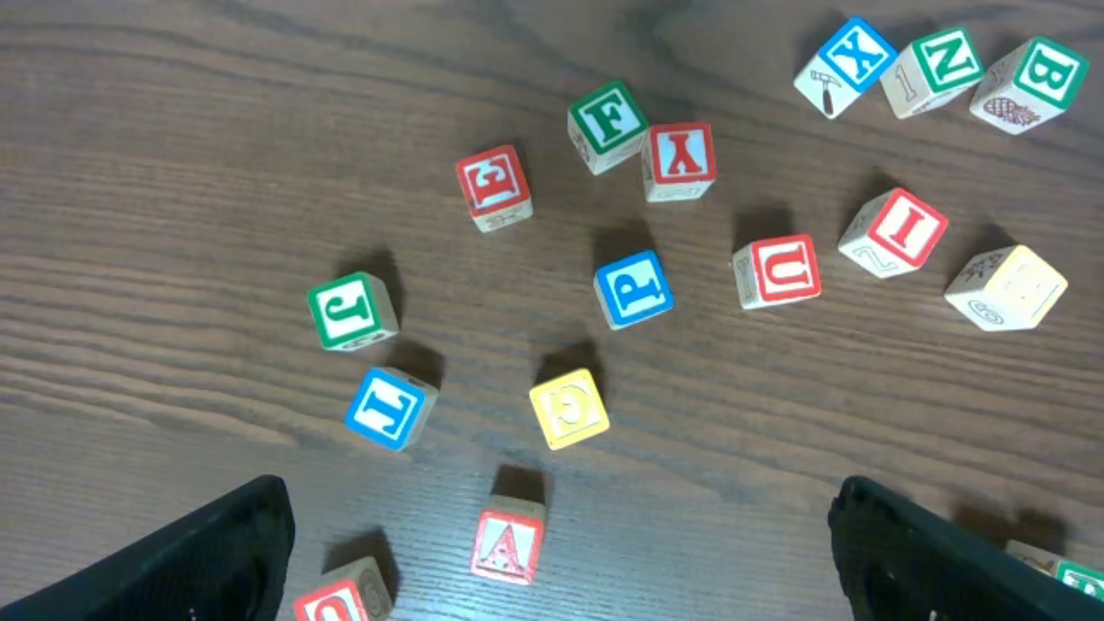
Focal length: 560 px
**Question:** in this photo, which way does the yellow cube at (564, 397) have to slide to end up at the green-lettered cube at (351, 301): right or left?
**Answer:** left

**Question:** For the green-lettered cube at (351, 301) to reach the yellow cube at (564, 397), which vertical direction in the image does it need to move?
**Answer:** down

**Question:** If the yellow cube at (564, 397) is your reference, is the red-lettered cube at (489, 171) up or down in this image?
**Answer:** up

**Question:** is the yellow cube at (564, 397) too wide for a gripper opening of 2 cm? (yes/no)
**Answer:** Yes.

